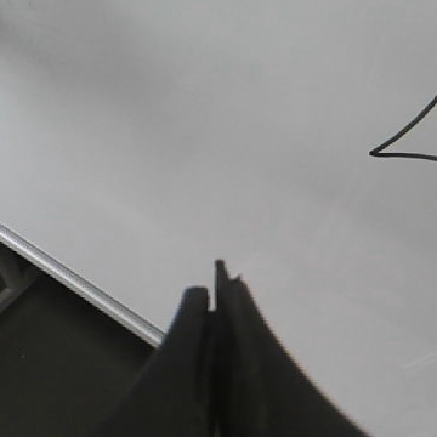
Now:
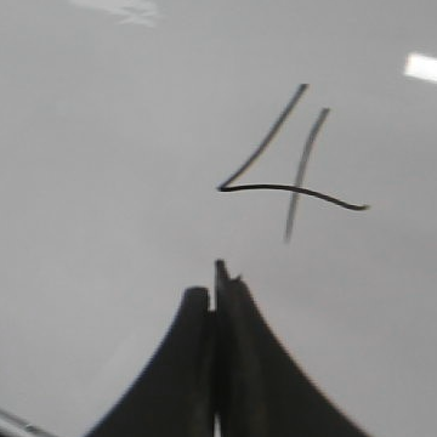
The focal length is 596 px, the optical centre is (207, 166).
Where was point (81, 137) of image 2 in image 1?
[235, 88]
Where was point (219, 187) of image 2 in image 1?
[371, 152]
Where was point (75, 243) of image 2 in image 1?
[222, 188]
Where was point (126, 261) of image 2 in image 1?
[270, 211]
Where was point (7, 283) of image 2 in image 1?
[158, 215]
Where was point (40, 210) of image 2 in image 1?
[191, 153]
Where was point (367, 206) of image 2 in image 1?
out of view
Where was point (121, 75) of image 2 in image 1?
[280, 29]
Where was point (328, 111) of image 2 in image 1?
out of view
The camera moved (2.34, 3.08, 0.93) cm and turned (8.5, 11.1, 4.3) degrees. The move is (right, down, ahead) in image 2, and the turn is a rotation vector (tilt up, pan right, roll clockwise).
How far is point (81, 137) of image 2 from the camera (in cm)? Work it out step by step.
Match in image 1: (235, 88)
Lens distortion: small
Without the rotation = (235, 88) rotated by (-8.5, -11.1, -4.3) degrees = (116, 179)
Parallax in y = 179 − 137 = 42 px
Pixels from centre = 179 − 166 = 13 px
Depth = (focal length × move down − pixels from centre × move ahead) / parallax = (596 × 3.08 − 13 × 0.93) / 42 = (1835.68 − 12.09) / 42 = 1823.59 / 42 = 43.4 cm
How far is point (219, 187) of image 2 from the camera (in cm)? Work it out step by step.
Match in image 1: (371, 152)
Lens distortion: small
Without the rotation = (371, 152) rotated by (-8.5, -11.1, -4.3) degrees = (254, 232)
Parallax in y = 232 − 187 = 45 px
Pixels from centre = 232 − 166 = 66 px
Depth = (focal length × move down − pixels from centre × move ahead) / parallax = (596 × 3.08 − 66 × 0.93) / 45 = (1835.68 − 61.38) / 45 = 1774.3 / 45 = 39.4 cm
